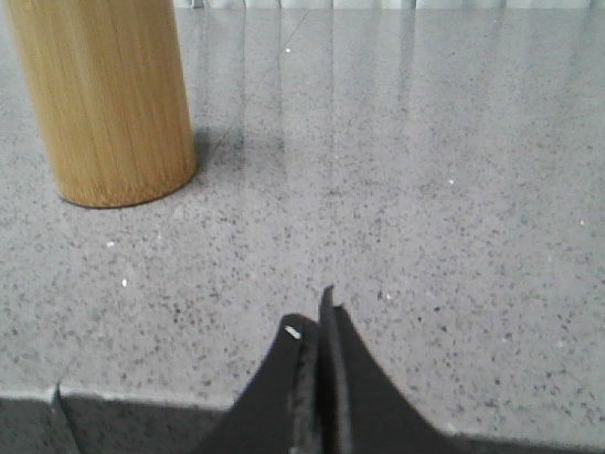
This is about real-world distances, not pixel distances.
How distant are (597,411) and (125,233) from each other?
21.5cm

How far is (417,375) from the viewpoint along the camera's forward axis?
0.19 meters

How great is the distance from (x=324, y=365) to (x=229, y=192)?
0.22 m

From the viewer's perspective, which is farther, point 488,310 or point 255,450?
point 488,310

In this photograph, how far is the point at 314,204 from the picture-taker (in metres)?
0.29

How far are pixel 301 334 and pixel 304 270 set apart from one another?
143 mm

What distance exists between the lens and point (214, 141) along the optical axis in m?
0.37

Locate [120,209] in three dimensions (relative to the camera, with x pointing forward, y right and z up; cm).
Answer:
(29.5, -9.8, 1.0)

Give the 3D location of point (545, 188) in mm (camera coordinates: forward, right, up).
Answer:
(301, 134, 21)

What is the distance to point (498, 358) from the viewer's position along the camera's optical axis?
19.8cm

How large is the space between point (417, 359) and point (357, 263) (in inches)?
2.39

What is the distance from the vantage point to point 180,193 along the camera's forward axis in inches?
12.08

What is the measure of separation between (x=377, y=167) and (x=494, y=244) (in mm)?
95

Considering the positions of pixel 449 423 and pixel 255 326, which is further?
pixel 255 326

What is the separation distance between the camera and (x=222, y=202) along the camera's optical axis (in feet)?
0.98

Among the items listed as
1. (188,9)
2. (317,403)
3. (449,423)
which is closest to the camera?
(317,403)

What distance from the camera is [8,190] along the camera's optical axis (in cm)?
31.7

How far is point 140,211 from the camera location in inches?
11.49

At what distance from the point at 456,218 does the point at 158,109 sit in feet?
0.54

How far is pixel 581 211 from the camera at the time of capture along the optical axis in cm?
27.9

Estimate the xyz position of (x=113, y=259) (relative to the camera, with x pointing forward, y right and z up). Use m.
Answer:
(0.257, -0.089, -0.015)

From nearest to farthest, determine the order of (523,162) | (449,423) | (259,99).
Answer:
(449,423)
(523,162)
(259,99)

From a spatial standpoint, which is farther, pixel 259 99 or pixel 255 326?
pixel 259 99
